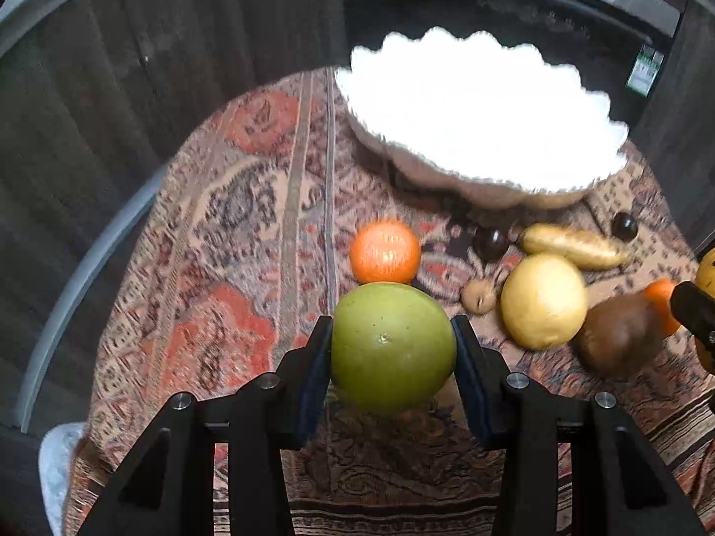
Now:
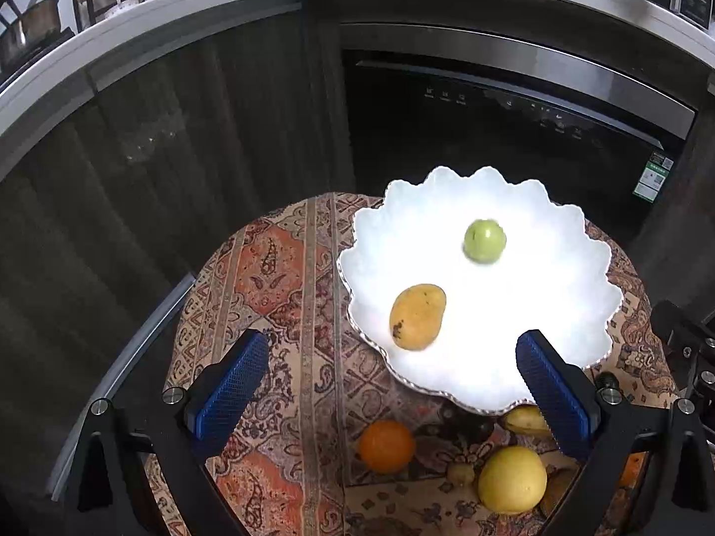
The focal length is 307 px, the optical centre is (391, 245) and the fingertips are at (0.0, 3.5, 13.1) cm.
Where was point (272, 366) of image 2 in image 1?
[256, 191]
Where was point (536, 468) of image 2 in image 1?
[573, 270]
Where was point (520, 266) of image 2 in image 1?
[518, 102]
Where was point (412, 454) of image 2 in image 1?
[416, 264]
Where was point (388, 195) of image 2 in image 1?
[386, 44]
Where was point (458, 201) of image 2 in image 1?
[455, 56]
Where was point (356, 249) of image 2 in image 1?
[353, 75]
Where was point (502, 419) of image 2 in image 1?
[520, 240]
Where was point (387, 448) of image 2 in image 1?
[385, 249]
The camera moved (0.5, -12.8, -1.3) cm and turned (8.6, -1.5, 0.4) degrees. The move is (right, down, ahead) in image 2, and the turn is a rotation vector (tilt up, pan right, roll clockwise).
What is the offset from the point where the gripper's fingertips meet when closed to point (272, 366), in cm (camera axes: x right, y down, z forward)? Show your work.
In image 1: (256, 191)
Lens distortion: too large to triangulate
Estimated depth: about 27.2 cm
Right of the camera: about -11.9 cm
Down from the camera: about 12.0 cm
From the fingertips = (right, down, depth) - fingertips = (-11.9, 12.0, 27.2) - (0.0, 3.5, 13.1) = (-11.9, 8.5, 14.1) cm
Between the fingers? no
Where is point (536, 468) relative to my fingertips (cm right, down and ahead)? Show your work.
In image 1: (573, 270)
Lens distortion: too large to triangulate
Estimated depth: about 16.5 cm
Right of the camera: about 10.8 cm
Down from the camera: about 16.7 cm
From the fingertips = (right, down, depth) - fingertips = (10.8, 16.7, 16.5) - (0.0, 3.5, 13.1) = (10.8, 13.2, 3.4) cm
Between the fingers? no
